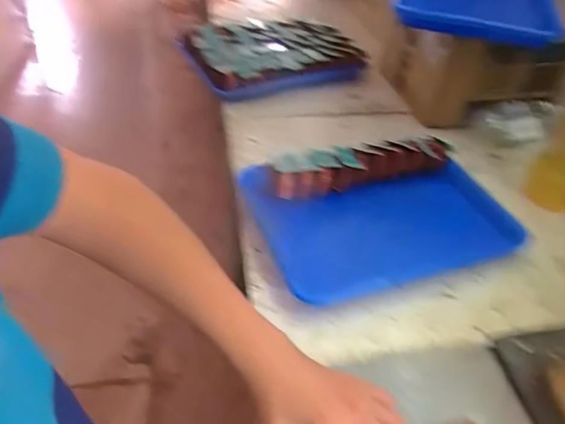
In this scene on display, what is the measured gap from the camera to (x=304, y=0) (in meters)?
1.287

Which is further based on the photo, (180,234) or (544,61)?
(544,61)

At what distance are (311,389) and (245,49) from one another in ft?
2.303

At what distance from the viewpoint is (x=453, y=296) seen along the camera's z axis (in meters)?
0.555

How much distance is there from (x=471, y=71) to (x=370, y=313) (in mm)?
569

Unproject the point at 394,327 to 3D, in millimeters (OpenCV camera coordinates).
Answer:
(124, 128, 523)

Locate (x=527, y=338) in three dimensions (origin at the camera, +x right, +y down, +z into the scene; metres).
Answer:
(0.259, 0.134, 0.497)

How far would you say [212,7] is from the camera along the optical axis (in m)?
1.214

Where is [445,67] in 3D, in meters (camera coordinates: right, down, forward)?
(0.309, -0.273, 0.893)

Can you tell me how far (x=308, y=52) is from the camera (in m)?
0.931

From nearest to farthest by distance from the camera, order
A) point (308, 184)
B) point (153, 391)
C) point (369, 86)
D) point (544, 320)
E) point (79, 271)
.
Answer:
point (544, 320) → point (308, 184) → point (369, 86) → point (153, 391) → point (79, 271)

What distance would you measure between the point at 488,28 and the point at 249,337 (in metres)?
0.564

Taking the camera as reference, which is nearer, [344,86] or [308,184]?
[308,184]

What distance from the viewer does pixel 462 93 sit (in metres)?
0.933

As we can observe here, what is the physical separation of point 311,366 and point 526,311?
0.976 feet

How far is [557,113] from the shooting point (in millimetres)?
833

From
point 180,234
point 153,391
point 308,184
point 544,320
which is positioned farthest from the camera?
point 153,391

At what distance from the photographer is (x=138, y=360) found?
1264 mm

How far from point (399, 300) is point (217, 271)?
24.4 centimetres

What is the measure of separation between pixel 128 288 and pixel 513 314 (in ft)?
3.610

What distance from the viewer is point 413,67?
90.3 centimetres

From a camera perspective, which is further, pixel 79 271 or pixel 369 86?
pixel 79 271

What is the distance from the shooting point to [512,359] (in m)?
0.483
